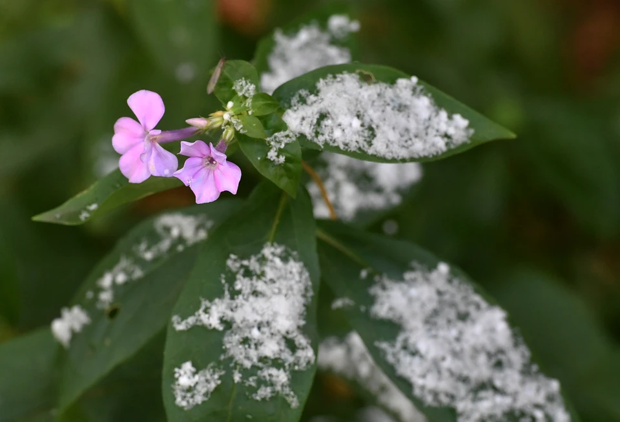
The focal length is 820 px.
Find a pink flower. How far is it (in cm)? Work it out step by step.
Pixel: (143, 140)
Endpoints: (140, 91), (145, 179)
Apparent size = √((145 - 140)² + (179 - 91)²) = 88 px
Real size ≈ 2.3 cm
Distance = focal length · real size / apparent size = 820 · 2.3 / 88 = 21.4 cm
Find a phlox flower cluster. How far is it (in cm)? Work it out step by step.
Pixel: (165, 162)
Endpoints: (117, 120), (236, 188)
Apparent size = √((236 - 117)² + (188 - 120)²) = 137 px
Real size ≈ 3.6 cm
Distance = focal length · real size / apparent size = 820 · 3.6 / 137 = 21.5 cm
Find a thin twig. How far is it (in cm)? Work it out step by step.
Pixel: (321, 189)
Endpoints: (305, 161), (336, 219)
Apparent size = √((336 - 305)² + (219 - 161)²) = 66 px
Real size ≈ 2.1 cm
Distance = focal length · real size / apparent size = 820 · 2.1 / 66 = 26.1 cm
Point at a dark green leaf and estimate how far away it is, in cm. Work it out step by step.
Pixel: (391, 77)
Endpoints: (283, 85), (511, 137)
Apparent size = √((511 - 283)² + (137 - 85)²) = 234 px
Real size ≈ 6.7 cm
Distance = focal length · real size / apparent size = 820 · 6.7 / 234 = 23.5 cm
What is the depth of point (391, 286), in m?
0.258
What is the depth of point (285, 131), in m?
0.224
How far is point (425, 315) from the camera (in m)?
0.262
